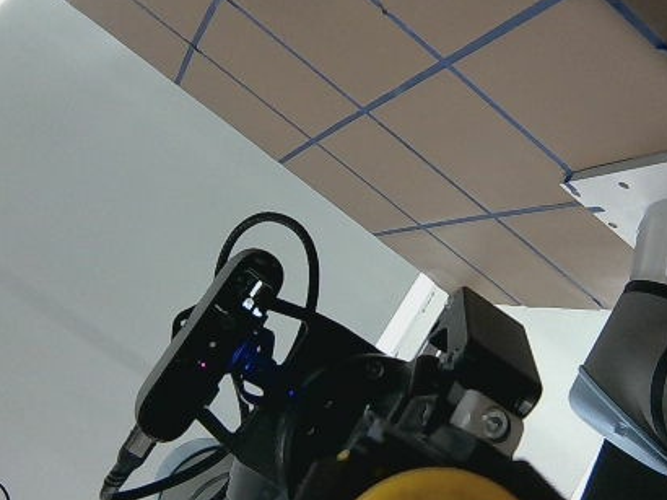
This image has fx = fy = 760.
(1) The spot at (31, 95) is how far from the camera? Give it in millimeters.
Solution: 2360 millimeters
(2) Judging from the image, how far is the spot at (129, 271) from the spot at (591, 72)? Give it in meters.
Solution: 1.971 meters
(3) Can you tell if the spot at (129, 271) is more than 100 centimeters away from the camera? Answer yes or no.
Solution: yes
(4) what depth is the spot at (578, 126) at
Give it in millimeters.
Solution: 745 millimeters
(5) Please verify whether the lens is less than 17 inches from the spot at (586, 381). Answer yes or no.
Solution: no
